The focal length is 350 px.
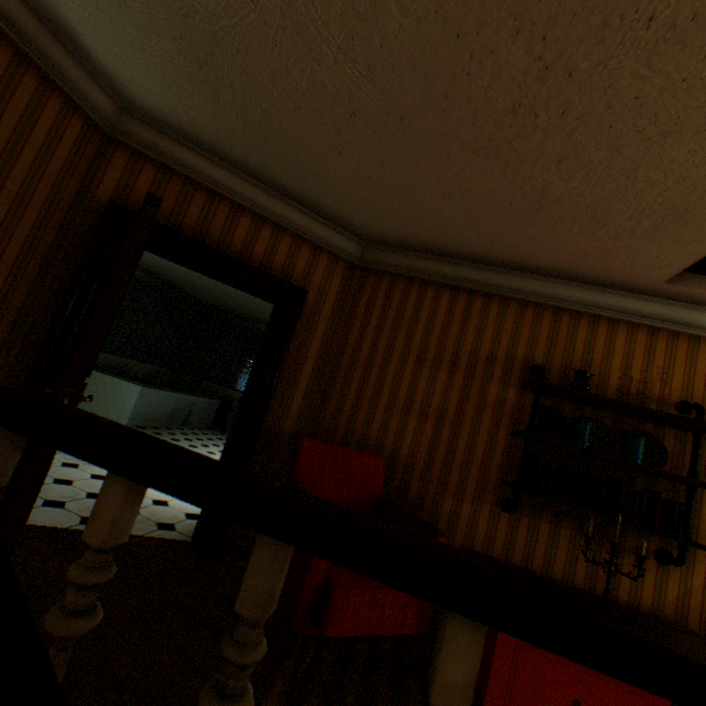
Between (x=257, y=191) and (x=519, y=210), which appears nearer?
(x=519, y=210)

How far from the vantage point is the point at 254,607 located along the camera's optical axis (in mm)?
604

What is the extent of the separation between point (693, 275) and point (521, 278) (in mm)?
1254

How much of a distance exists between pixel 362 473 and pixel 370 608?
41.8 inches

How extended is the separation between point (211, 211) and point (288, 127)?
1.09m

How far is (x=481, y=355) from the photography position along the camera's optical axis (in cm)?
336

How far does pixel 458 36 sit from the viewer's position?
1.61 m

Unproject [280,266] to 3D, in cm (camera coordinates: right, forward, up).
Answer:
(-70, 341, 84)

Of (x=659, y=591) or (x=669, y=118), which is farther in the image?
(x=659, y=591)

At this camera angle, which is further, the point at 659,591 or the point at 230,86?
the point at 659,591

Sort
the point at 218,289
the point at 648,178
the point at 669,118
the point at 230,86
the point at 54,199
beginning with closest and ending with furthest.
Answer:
the point at 669,118 < the point at 648,178 < the point at 230,86 < the point at 54,199 < the point at 218,289

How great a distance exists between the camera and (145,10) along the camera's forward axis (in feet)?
6.35

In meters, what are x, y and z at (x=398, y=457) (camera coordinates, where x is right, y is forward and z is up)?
(0.43, 3.28, -0.97)

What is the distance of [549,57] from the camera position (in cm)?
158

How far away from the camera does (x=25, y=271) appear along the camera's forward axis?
2486mm

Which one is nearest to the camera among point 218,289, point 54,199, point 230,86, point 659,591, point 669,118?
point 669,118

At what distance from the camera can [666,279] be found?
9.34ft

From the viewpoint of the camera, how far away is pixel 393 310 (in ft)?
11.8

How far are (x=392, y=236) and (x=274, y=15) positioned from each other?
194 cm

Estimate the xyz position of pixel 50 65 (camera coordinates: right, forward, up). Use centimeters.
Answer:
(-196, 229, 186)

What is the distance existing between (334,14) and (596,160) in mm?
1589

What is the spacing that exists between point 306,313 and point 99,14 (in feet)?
7.78

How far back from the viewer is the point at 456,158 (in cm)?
229
